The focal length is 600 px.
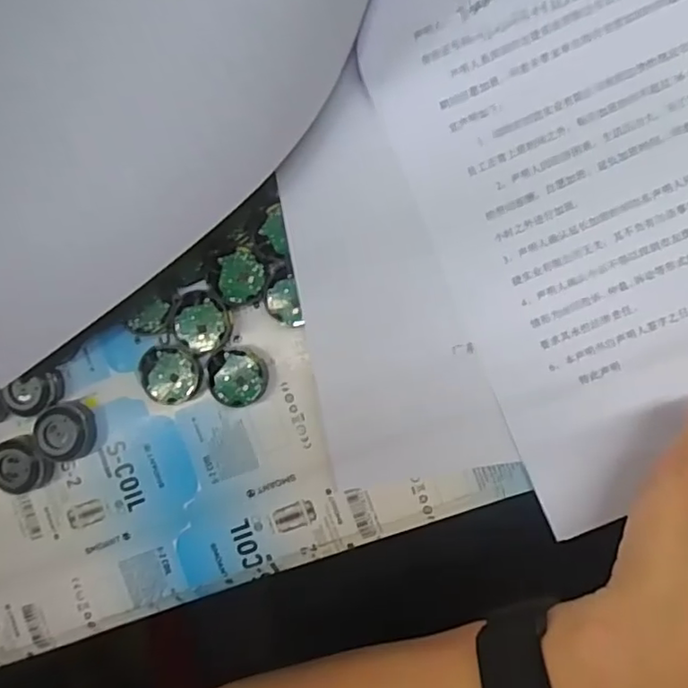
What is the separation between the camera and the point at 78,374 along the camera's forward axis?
32.3 centimetres

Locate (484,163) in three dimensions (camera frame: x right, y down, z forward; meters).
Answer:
(0.066, -0.084, 0.281)

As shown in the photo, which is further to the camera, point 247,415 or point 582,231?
point 247,415

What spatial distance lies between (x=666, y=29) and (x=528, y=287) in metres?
0.130

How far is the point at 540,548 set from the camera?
0.371m

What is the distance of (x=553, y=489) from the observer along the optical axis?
0.281 meters

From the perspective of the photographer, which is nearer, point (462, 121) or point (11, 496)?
point (462, 121)

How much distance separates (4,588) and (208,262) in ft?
0.695

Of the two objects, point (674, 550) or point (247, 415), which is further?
point (247, 415)

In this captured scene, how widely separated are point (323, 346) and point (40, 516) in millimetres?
183

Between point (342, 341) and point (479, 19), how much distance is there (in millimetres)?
160

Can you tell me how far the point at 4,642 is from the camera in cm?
32.7

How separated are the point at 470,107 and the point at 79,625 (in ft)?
1.085

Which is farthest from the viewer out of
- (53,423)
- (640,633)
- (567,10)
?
(53,423)

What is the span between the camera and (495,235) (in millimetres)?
284

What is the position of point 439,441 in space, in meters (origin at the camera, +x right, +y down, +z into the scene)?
(0.047, 0.048, 0.294)

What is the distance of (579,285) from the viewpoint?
0.282 metres

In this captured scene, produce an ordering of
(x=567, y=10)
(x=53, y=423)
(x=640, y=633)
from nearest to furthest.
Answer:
1. (x=640, y=633)
2. (x=567, y=10)
3. (x=53, y=423)

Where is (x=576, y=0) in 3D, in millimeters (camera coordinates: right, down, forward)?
(105, -155, 271)

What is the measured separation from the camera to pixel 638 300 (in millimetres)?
278

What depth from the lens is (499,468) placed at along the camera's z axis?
29.0 cm

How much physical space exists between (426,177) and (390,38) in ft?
0.207

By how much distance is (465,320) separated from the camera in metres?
0.289
